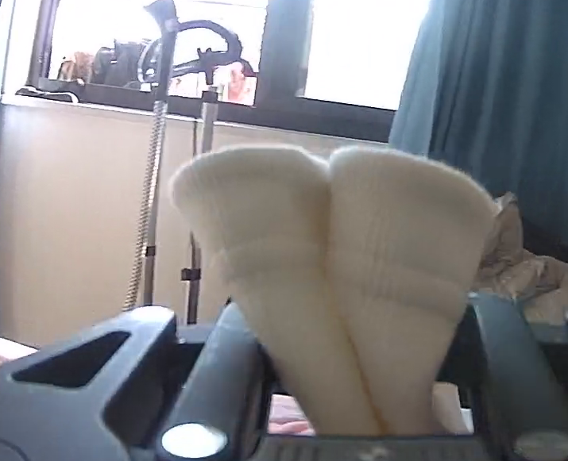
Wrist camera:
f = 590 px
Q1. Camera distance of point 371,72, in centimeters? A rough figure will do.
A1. 176cm.

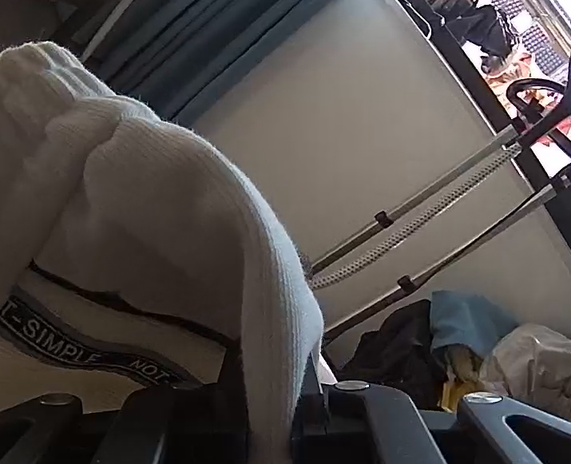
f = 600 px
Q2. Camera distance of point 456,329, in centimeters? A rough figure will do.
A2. 137cm.

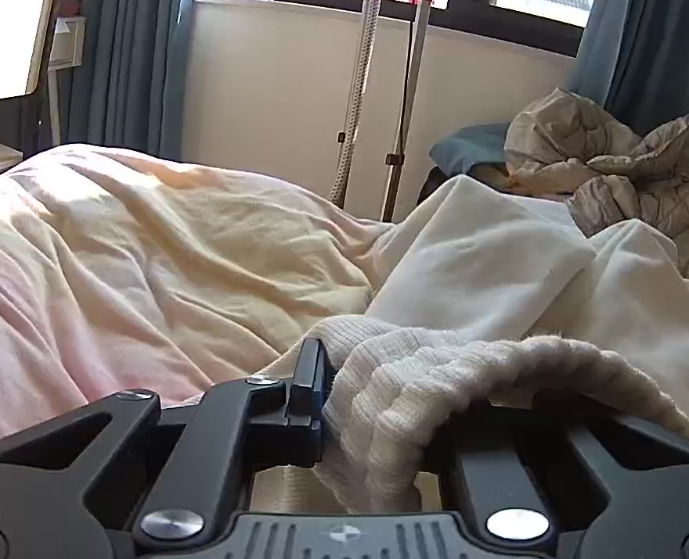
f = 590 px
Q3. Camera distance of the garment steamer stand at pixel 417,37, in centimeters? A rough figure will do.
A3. 127cm.

